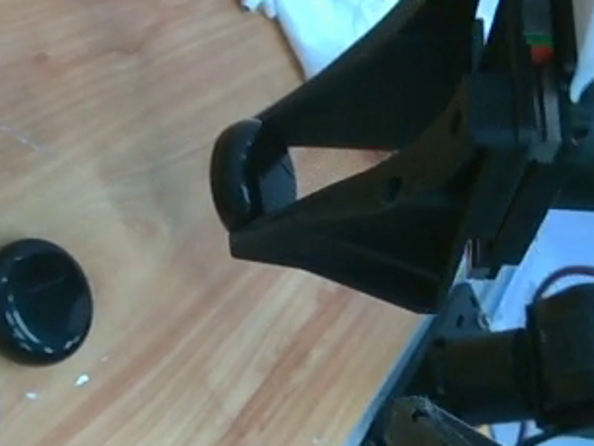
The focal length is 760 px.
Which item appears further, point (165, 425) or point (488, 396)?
point (488, 396)

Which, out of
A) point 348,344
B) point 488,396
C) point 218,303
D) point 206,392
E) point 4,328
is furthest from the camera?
point 488,396

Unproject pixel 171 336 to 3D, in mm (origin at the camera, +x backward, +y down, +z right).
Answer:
(-347, 53, -58)

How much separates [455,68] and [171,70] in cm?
16.9

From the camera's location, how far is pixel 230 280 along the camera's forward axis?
1.292ft

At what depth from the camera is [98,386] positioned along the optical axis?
0.30 m

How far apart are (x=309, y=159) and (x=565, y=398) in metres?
0.21

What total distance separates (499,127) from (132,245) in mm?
189

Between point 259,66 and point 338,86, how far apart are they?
0.608 ft

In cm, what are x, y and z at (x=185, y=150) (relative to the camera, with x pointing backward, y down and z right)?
(-39.1, -3.7, -5.8)

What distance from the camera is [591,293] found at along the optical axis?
1.532 feet

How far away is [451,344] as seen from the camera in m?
0.53

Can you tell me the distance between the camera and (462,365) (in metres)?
0.51

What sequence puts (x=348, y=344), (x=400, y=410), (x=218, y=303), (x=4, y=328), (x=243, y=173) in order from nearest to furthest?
(x=400, y=410), (x=4, y=328), (x=243, y=173), (x=218, y=303), (x=348, y=344)

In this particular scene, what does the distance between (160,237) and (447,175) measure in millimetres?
179

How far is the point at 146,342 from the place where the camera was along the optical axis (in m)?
0.33

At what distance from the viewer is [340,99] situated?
29.6 cm

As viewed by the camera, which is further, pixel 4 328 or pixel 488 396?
pixel 488 396

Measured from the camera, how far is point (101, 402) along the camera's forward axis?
11.96 inches

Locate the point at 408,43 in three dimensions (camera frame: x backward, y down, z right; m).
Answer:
(-0.274, -0.060, 0.037)

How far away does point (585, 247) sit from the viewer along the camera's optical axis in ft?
2.63

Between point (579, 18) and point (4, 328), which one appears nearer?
point (579, 18)

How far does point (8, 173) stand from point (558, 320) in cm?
33.0
